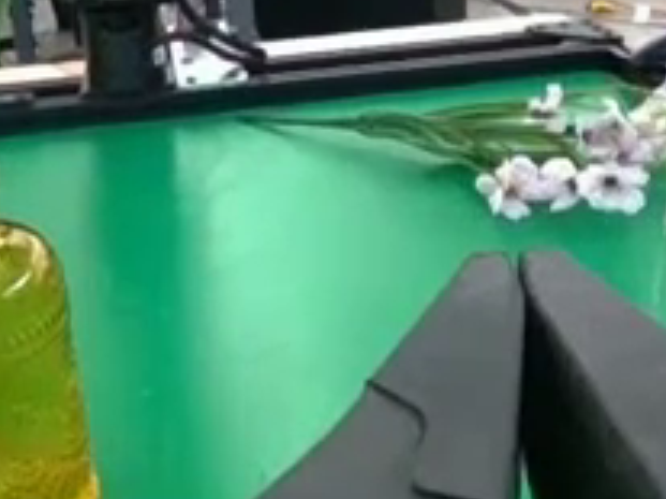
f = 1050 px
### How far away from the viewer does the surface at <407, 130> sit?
The surface at <407, 130> sits about 71.4 centimetres away.

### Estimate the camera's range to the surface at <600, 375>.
7.7 centimetres.

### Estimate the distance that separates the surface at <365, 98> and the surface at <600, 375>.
Looks like 79.2 centimetres.

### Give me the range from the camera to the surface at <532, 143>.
Roughly 65.4 centimetres from the viewpoint.

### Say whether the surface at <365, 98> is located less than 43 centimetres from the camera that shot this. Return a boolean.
False

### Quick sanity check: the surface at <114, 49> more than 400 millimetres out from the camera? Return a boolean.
True

